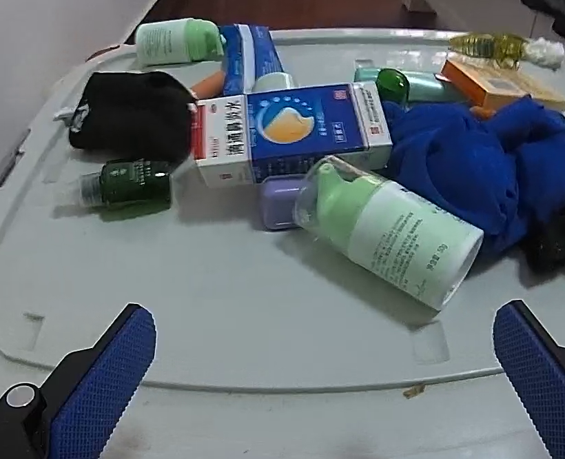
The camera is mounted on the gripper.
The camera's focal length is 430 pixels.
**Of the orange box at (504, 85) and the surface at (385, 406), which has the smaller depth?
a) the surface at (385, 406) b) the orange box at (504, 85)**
a)

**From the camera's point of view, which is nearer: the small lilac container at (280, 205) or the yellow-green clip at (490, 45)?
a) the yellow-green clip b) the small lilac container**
b)

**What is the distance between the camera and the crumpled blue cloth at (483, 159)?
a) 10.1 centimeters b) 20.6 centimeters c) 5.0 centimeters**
b)

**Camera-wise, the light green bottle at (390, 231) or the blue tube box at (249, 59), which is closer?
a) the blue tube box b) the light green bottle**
b)

